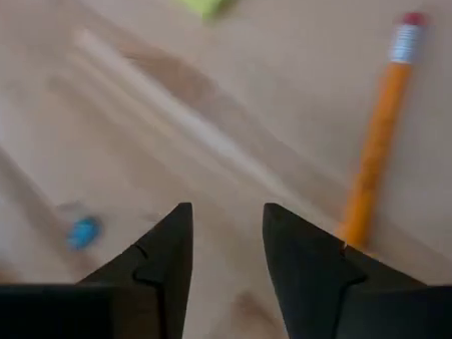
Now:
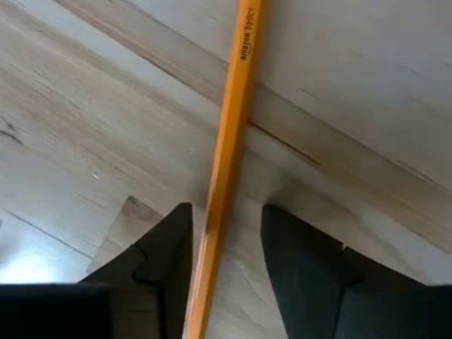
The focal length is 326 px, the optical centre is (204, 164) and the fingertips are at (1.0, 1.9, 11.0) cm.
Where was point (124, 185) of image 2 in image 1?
[241, 278]
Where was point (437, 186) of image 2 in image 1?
out of view
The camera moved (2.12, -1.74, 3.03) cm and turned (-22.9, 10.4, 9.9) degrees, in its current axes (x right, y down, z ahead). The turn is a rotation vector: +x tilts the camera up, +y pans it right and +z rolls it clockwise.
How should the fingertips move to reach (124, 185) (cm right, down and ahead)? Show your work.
Same point in image 1: (241, 278)
Lens distortion: small
Corrected for the turn = (241, 278) rotated by (22.9, -10.4, -9.9) degrees = (188, 141)
Disparity in x = 188 − 124 = 64 px
Pixels from centre = 188 − 204 = -16 px
Depth = (focal length × move right − pixels from centre × move ahead) / disparity = (326 × 2.12 − (-16) × 3.03) / 64 = (691.12 − (-48.48)) / 64 = 739.6 / 64 = 11.6 cm
Right of the camera = (x − centre x) × depth / focal length = (124 − 204) × 11.6 / 326 = -2.8 cm
Down from the camera = (y − centre y) × depth / focal length = (185 − 164) × 11.6 / 326 = 0.7 cm
From the fingertips = (right, down, depth) − fingertips = (-2.8, 0.7, 11.6) − (1.0, 1.9, 11.0) = (-3.8, -1.2, 0.6) cm
Between the fingers? maybe
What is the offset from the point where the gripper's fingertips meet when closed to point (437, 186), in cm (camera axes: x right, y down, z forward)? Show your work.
Same point in image 1: out of view, so can't triangulate
Depth by eye ≈ 9.6 cm
Right of the camera = (x − centre x) × depth / focal length = (437 − 204) × 9.6 / 326 = 6.9 cm
Down from the camera = (y − centre y) × depth / focal length = (186 − 164) × 9.6 / 326 = 0.6 cm
From the fingertips = (right, down, depth) − fingertips = (6.9, 0.6, 9.6) − (1.0, 1.9, 11.0) = (5.9, -1.3, -1.4) cm
Between the fingers? no
